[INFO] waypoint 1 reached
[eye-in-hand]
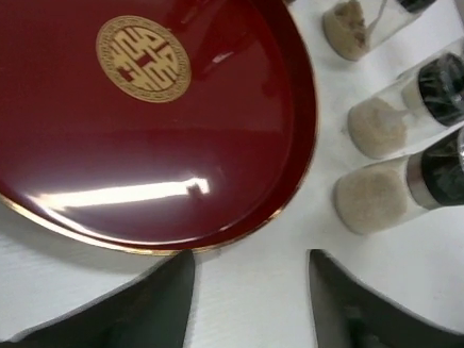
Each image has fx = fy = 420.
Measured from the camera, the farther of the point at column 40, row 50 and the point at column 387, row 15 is the point at column 387, row 15.
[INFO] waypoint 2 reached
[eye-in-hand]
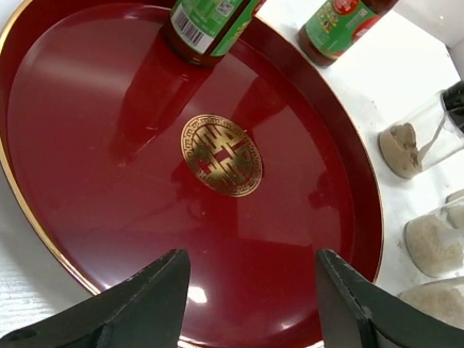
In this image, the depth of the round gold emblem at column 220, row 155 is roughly 0.315 m.
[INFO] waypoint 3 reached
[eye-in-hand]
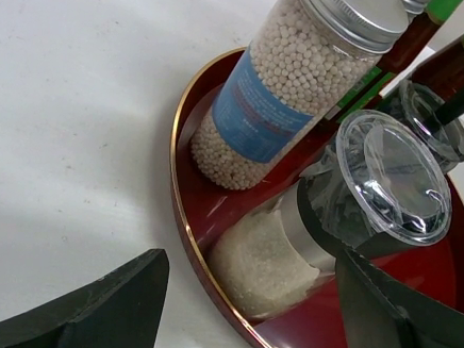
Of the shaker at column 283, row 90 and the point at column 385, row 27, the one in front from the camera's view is the point at column 385, row 27.
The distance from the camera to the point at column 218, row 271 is 0.237 m.
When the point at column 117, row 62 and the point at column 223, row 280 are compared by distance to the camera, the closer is the point at column 223, row 280.
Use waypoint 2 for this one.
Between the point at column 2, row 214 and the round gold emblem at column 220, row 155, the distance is 0.150 m.
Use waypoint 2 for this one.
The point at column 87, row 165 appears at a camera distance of 0.251 m.
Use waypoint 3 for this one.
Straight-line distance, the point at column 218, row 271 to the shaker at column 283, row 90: 0.107 m.
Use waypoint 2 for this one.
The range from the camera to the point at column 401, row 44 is 0.650 m.
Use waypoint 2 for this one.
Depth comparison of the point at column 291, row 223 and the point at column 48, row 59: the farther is the point at column 291, row 223.
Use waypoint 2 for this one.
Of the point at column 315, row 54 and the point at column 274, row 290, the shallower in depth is the point at column 274, row 290.
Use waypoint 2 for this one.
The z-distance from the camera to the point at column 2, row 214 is 0.215 m.
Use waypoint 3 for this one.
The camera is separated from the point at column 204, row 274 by 0.226 m.
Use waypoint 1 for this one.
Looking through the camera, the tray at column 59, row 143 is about 0.270 m away.
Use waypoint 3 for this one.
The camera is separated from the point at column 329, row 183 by 0.161 m.
